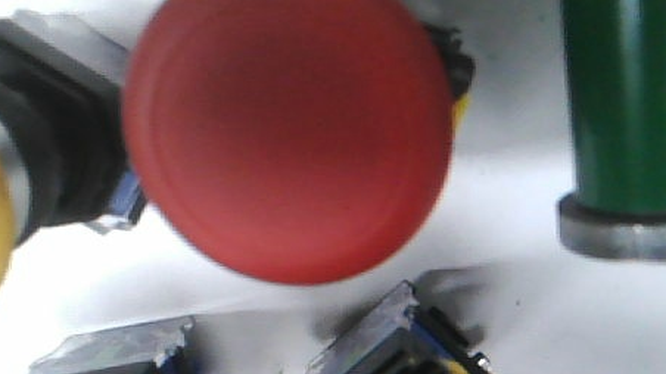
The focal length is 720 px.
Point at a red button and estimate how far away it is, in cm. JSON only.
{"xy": [288, 102], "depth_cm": 8.0}
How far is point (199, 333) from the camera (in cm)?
17.8
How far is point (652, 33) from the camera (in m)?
0.079
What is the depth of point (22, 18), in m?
0.138
